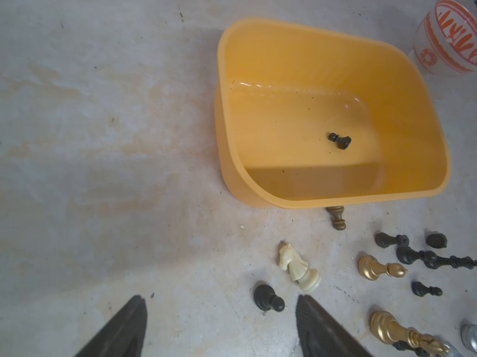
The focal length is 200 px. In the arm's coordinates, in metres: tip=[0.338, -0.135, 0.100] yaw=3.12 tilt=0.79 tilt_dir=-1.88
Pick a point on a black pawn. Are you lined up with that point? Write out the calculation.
Black pawn: at (267, 301)
Where the gripper would land if lowered straight down: (187, 276)
Gap right in the picture: about 0.068 m
Gap up in the picture: about -0.020 m
Picture right, in the arm's axes = (cos(yaw), sin(yaw)) = (cos(3.12), sin(3.12)) = (-1.000, 0.022)
Picture up, in the arm's axes = (-sin(yaw), cos(yaw)) = (-0.022, -1.000)
Move = gap right * picture right + gap up * picture up = 0.068 * (-1.000, 0.022) + (-0.020) * (-0.022, -1.000) = (-0.068, 0.021) m
Goal = tip + move = (0.338, -0.135) + (-0.068, 0.021) = (0.270, -0.114) m
Length of the move = sqrt((-0.068)^2 + 0.021^2) = 0.071 m
Lined up (within 0.02 m)? 0.071 >= 0.02, so no
